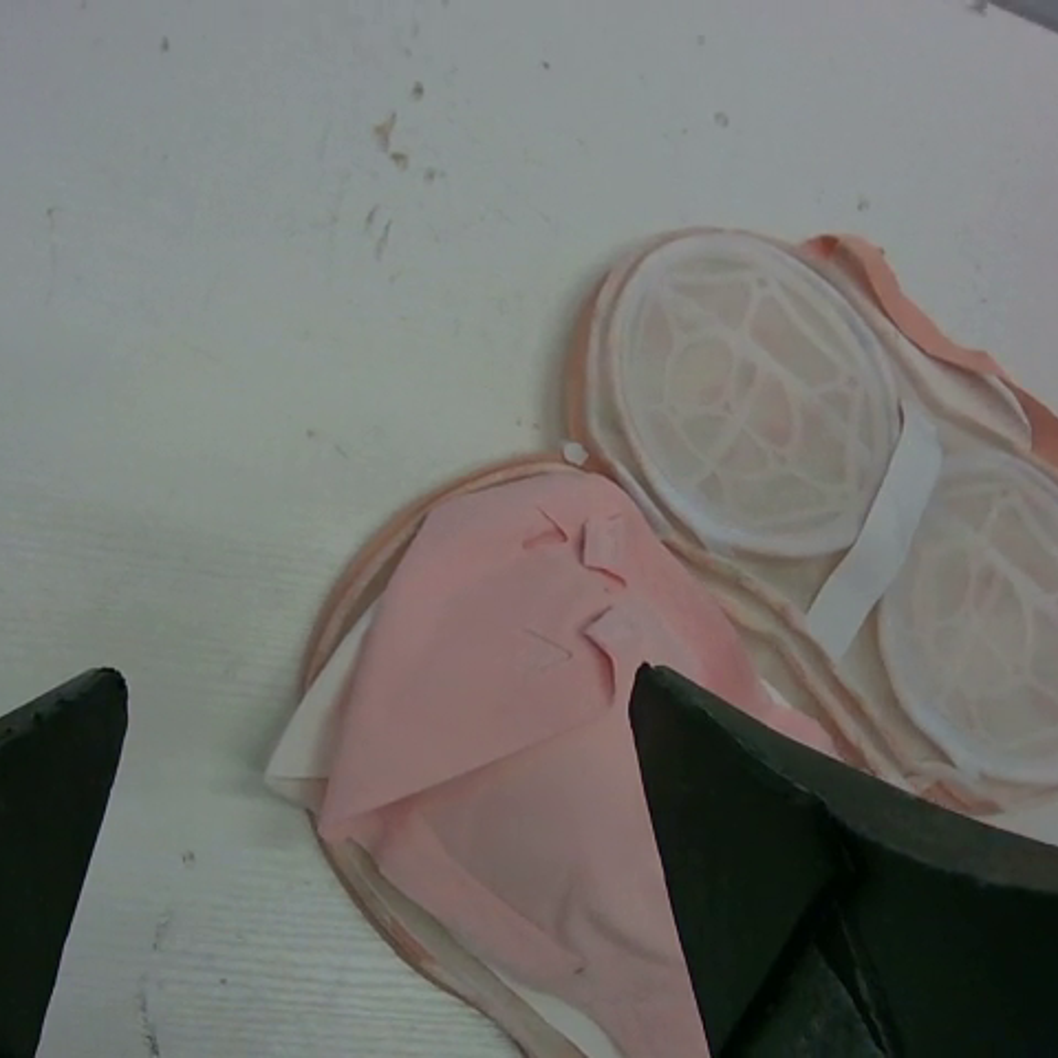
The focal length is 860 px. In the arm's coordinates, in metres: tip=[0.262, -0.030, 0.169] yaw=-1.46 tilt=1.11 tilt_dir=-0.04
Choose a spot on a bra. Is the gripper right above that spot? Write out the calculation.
Bra: pixel (380, 706)
Going straight down, the gripper lands at: (274, 714)
Gap right in the picture ≈ 0.028 m
Gap up in the picture ≈ 0.001 m
Picture right, in the arm's axes = (cos(yaw), sin(yaw)) = (cos(-1.46), sin(-1.46)) = (0.111, -0.994)
Picture up, in the arm's axes = (-sin(yaw), cos(yaw)) = (0.994, 0.111)
Move = gap right * picture right + gap up * picture up = 0.028 * (0.111, -0.994) + 0.001 * (0.994, 0.111) = (0.004, -0.028) m
Target = tip + move = (0.262, -0.030) + (0.004, -0.028) = (0.266, -0.058) m
Distance to move = sqrt(0.004^2 + (-0.028)^2) = 0.028 m
Lined up (within 0.02 m)? 0.028 >= 0.02, so no
